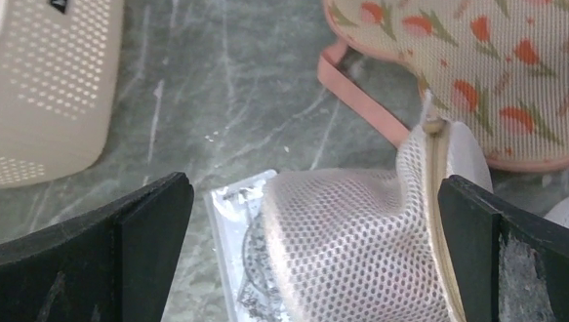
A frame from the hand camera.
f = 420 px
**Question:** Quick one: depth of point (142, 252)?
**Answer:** 11.6 centimetres

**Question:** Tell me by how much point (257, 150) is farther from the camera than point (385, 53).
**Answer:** 7.6 centimetres

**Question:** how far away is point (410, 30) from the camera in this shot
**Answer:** 35.4 centimetres

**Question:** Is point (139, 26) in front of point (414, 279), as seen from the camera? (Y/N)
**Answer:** N

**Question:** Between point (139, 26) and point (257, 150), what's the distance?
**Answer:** 23.9 centimetres

